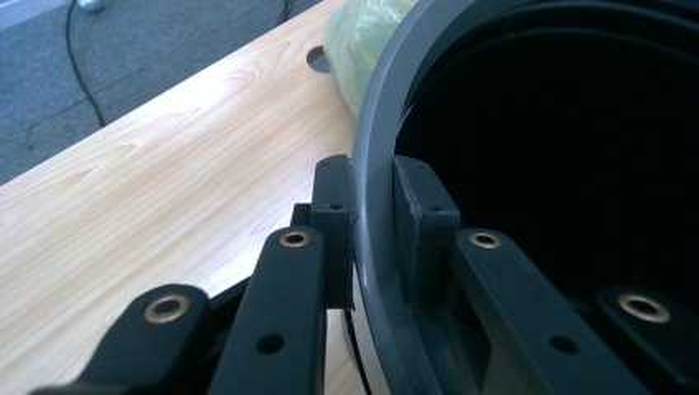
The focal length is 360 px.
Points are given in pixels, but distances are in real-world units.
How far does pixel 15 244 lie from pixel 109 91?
998 mm

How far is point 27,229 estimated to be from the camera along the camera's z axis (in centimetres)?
35.4

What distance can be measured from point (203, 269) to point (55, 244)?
0.148 m

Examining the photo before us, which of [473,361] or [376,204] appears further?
[376,204]

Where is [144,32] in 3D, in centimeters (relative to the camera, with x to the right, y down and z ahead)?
(-72.9, -58.9, 126.1)

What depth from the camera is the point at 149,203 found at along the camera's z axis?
0.379 metres

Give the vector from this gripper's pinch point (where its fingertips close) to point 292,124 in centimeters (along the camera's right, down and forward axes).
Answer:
(-7.4, -8.5, 33.0)

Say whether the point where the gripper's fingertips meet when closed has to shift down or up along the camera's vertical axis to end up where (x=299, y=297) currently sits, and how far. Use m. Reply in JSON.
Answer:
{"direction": "down", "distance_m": 0.022}

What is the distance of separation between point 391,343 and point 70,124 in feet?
4.434

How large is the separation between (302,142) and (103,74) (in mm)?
1111

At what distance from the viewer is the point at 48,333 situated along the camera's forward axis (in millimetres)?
321

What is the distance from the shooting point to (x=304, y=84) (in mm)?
464

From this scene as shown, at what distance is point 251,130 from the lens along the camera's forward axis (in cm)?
42.8

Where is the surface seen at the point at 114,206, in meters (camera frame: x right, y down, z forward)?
(-0.247, 0.010, 0.373)

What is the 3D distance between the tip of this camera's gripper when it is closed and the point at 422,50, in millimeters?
54

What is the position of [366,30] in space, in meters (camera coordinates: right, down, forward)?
(0.015, -0.146, 0.311)

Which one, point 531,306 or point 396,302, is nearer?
point 531,306

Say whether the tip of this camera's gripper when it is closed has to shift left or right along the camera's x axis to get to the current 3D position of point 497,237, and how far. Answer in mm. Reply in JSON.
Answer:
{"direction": "right", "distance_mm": 27}

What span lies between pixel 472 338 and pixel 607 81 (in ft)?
0.634

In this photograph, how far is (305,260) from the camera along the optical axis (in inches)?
2.75

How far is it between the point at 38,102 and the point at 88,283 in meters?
1.110

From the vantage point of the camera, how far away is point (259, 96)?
1.471ft

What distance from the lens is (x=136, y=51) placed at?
1.223m

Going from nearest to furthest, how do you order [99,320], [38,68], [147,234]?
1. [99,320]
2. [147,234]
3. [38,68]

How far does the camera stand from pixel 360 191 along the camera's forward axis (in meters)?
0.098

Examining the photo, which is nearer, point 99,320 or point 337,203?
point 337,203

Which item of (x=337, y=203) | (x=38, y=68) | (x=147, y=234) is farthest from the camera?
(x=38, y=68)
